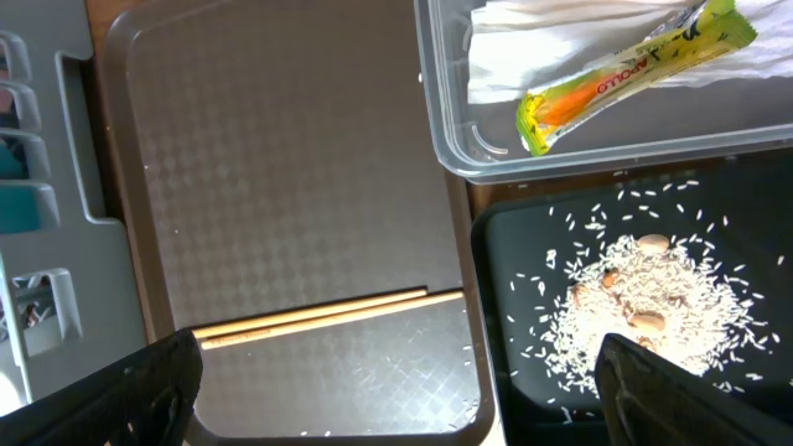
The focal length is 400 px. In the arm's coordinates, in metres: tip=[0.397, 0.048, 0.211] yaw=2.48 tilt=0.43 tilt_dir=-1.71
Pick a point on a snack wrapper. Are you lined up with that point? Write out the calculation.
Snack wrapper: pixel (714, 31)
Spot straight below the gripper: (458, 252)
Gap right in the picture ≈ 0.144 m
Gap up in the picture ≈ 0.136 m
Picture right, in the arm's axes = (cos(yaw), sin(yaw)) = (cos(2.48), sin(2.48)) = (-0.789, 0.614)
Picture up, in the arm's axes = (-sin(yaw), cos(yaw)) = (-0.614, -0.789)
Move = gap right * picture right + gap up * picture up = 0.144 * (-0.789, 0.614) + 0.136 * (-0.614, -0.789) = (-0.197, -0.019) m
Target = tip + move = (0.397, 0.048) + (-0.197, -0.019) = (0.200, 0.029) m
Length of the move = sqrt((-0.197)^2 + (-0.019)^2) = 0.198 m
Lined up (within 0.02 m)? 0.198 >= 0.02, so no
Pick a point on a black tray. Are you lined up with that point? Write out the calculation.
Black tray: pixel (741, 191)
Spot straight below the gripper: (458, 252)
Gap right in the picture ≈ 0.178 m
Gap up in the picture ≈ 0.046 m
Picture right, in the arm's axes = (cos(yaw), sin(yaw)) = (cos(2.48), sin(2.48)) = (-0.789, 0.614)
Picture up, in the arm's axes = (-sin(yaw), cos(yaw)) = (-0.614, -0.789)
Move = gap right * picture right + gap up * picture up = 0.178 * (-0.789, 0.614) + 0.046 * (-0.614, -0.789) = (-0.169, 0.073) m
Target = tip + move = (0.397, 0.048) + (-0.169, 0.073) = (0.228, 0.121) m
Length of the move = sqrt((-0.169)^2 + 0.073^2) = 0.184 m
Lined up (within 0.02 m)? 0.184 >= 0.02, so no
